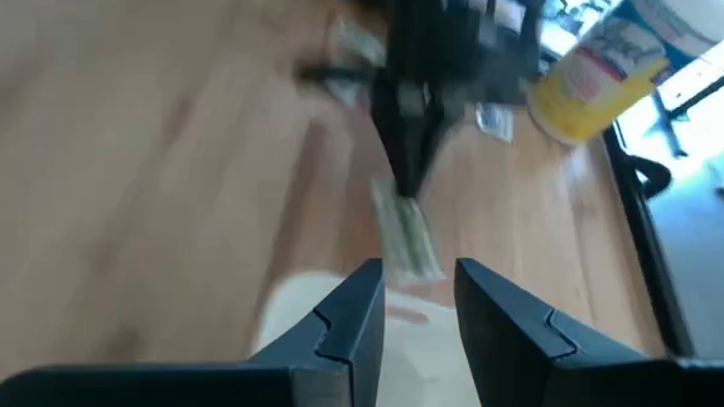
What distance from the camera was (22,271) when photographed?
0.241m

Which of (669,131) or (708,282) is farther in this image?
(669,131)

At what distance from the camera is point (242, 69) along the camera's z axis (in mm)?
374

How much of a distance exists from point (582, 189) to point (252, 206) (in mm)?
390

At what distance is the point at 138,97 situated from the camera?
32.2 cm

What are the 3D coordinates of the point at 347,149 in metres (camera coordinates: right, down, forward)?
(-0.012, -0.049, 0.376)

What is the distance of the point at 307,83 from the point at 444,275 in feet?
0.719

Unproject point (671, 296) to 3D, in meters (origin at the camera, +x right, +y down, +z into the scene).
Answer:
(0.338, 0.102, 0.427)

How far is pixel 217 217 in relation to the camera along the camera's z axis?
0.298 meters

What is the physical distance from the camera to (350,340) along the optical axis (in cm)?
6.5

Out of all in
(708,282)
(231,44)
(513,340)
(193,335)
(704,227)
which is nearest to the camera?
(513,340)

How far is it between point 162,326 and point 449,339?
0.663 ft

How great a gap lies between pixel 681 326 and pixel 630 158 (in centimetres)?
22.2

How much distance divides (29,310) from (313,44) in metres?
0.323

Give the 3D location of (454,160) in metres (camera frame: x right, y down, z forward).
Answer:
(0.097, -0.045, 0.423)

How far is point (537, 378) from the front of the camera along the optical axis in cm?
6.0

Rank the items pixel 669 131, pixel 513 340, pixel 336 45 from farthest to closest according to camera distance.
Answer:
pixel 669 131
pixel 336 45
pixel 513 340

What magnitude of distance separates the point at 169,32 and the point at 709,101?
3.747m

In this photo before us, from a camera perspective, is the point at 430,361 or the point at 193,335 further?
the point at 430,361

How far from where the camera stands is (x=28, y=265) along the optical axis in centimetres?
24.3

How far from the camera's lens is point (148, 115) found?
31.7 centimetres

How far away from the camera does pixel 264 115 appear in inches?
14.11

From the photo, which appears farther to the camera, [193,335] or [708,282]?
[708,282]
